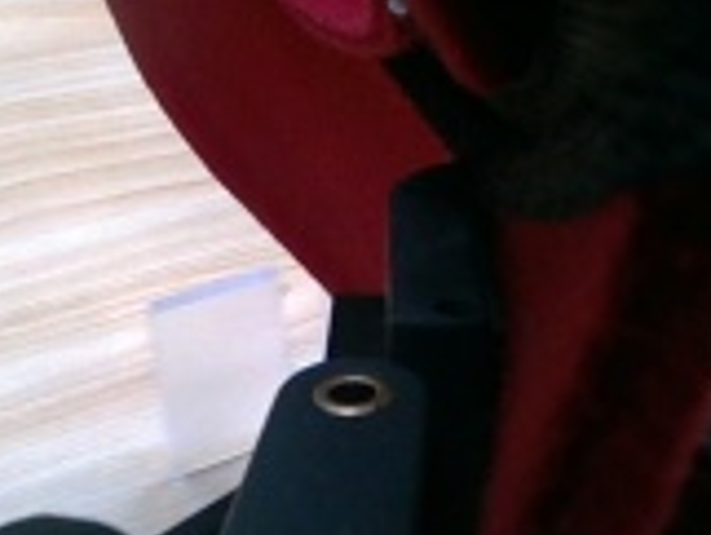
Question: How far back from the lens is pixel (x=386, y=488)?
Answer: 6.5 centimeters

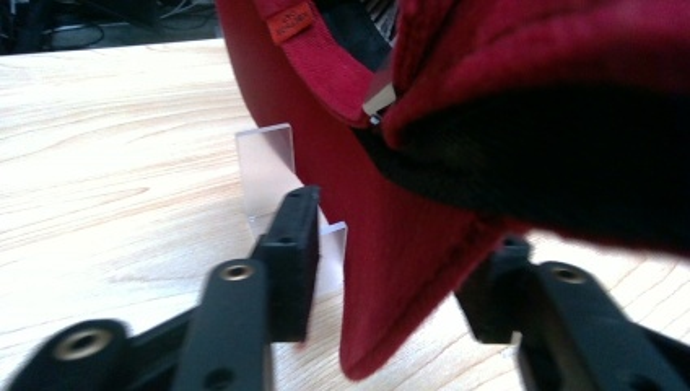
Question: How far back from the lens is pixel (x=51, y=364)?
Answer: 5.5 centimeters

